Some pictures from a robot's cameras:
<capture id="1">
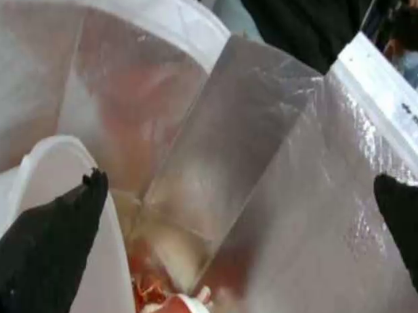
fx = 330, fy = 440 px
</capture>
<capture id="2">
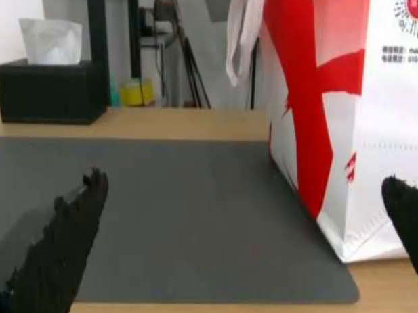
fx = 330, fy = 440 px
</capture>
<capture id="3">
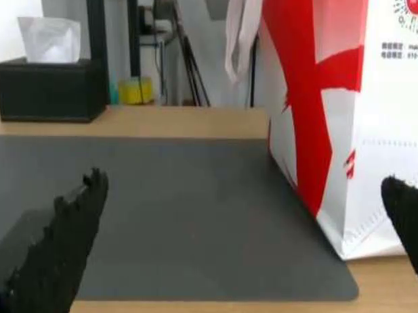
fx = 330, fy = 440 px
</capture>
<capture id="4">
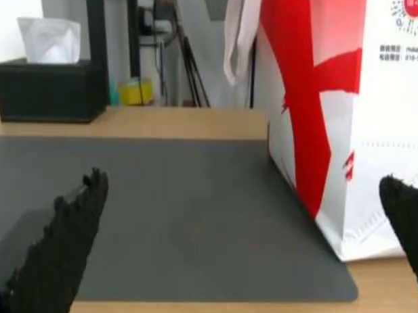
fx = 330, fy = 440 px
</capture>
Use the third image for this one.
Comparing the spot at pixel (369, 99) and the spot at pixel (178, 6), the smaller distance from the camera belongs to the spot at pixel (369, 99).
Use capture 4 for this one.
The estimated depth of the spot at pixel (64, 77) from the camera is 72 centimeters.
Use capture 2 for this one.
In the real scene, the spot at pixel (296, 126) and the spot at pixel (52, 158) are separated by 42 centimeters, point to point.
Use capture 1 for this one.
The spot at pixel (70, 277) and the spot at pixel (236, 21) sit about 80 centimeters from each other.
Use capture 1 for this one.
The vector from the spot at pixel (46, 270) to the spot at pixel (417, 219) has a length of 11 centimeters.
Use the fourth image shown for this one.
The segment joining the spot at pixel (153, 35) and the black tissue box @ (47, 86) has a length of 148 centimeters.
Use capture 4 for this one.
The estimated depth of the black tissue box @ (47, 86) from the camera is 72 centimeters.
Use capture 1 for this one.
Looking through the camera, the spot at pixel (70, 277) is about 9 centimeters away.
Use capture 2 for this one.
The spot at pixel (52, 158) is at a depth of 57 centimeters.
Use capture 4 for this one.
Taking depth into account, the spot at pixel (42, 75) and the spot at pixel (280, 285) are 63 centimeters apart.
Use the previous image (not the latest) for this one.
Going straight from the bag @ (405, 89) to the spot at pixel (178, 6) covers 261 centimeters.
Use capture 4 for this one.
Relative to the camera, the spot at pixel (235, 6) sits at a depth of 44 centimeters.
